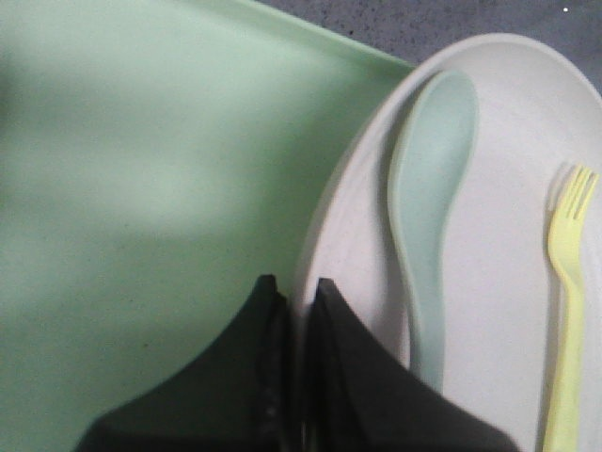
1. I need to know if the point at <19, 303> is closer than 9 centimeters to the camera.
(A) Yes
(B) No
(B)
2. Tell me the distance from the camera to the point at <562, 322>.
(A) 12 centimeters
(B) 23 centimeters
(B)
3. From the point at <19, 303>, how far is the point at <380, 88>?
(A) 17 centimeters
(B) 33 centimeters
(A)
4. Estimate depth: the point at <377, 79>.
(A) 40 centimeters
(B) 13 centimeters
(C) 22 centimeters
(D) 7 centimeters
(C)
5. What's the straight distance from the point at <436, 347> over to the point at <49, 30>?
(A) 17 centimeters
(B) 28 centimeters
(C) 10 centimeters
(A)
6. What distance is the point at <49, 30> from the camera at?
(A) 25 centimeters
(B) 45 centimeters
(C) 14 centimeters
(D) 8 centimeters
(C)
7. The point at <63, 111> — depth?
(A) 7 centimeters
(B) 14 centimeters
(B)
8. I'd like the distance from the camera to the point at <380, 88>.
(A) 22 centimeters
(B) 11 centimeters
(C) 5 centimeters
(A)
